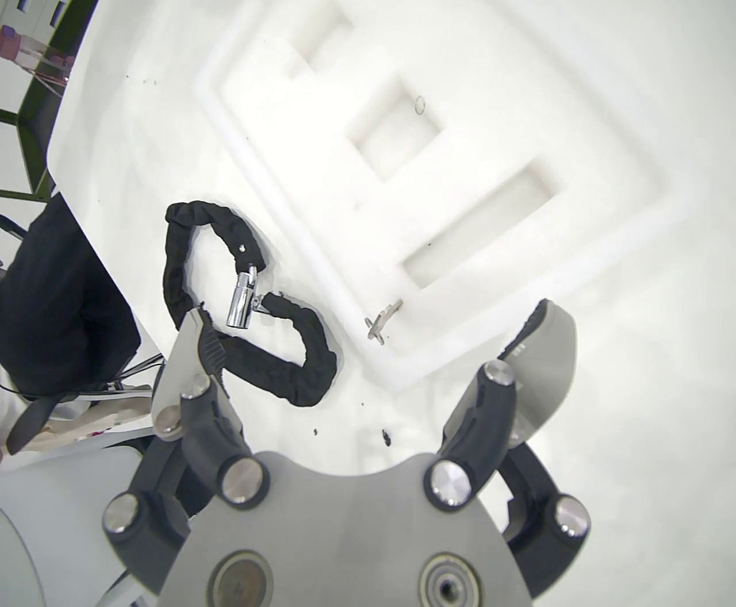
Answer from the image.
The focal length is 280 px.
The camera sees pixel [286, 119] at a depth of 20 cm.
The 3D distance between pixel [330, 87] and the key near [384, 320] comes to 17 cm.
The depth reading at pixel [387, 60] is 17 cm.
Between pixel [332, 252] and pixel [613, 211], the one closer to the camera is pixel [613, 211].
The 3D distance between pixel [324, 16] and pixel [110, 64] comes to 35 cm.
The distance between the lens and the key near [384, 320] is 18 cm.
